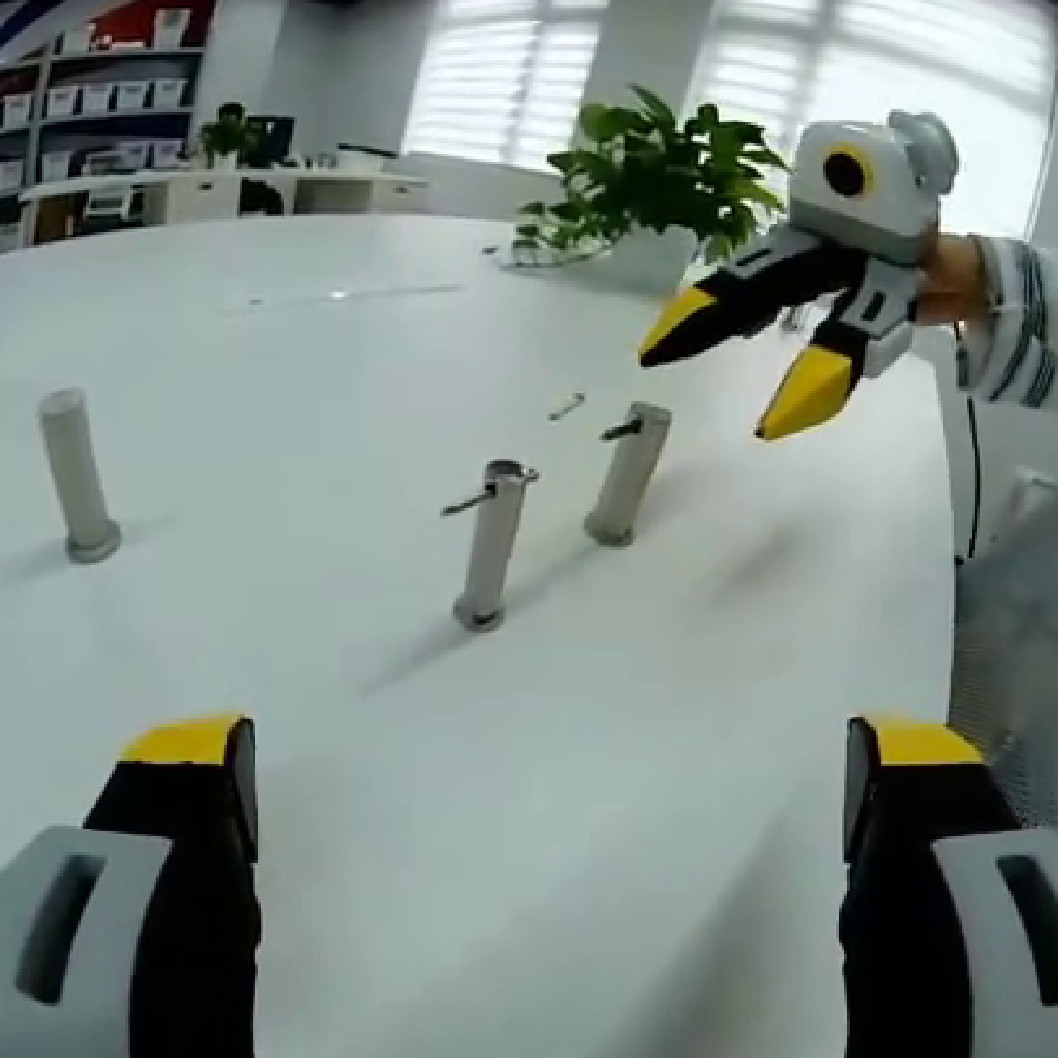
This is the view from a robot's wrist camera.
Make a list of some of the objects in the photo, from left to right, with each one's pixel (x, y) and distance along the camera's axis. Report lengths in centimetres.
- gray metal cylinder: [92, 535]; 16.2 cm
- white storage box: [168, 92]; 296.7 cm
- white desk: [173, 194]; 198.9 cm
- green potted plant: [222, 142]; 234.4 cm
- gray metal cylinder: [499, 514]; 16.9 cm
- gray metal cylinder: [639, 441]; 22.9 cm
- green potted plant: [647, 191]; 77.6 cm

